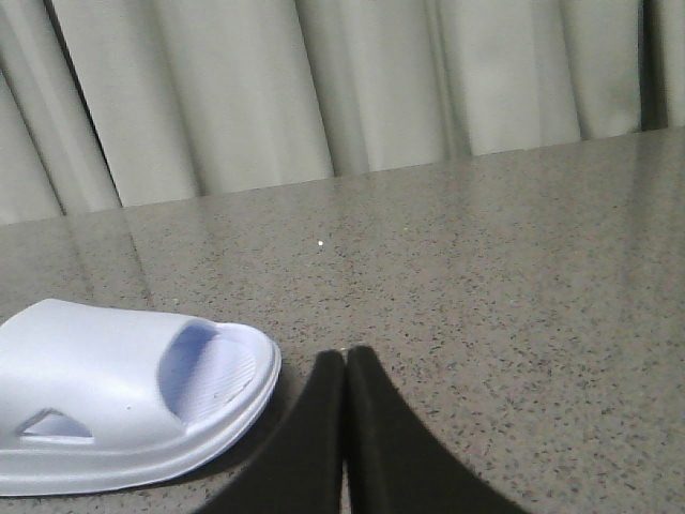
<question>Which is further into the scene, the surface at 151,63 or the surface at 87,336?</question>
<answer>surface at 151,63</answer>
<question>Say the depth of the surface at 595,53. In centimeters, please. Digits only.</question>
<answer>59.7</answer>
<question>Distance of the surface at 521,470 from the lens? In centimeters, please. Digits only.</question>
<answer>20.0</answer>
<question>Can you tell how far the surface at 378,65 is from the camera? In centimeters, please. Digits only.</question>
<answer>58.9</answer>
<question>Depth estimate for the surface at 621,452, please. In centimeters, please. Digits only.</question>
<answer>20.1</answer>
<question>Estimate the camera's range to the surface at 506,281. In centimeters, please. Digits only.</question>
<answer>33.6</answer>
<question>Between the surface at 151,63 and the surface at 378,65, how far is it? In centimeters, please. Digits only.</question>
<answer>25.5</answer>
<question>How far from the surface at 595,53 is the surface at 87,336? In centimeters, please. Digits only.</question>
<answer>59.3</answer>
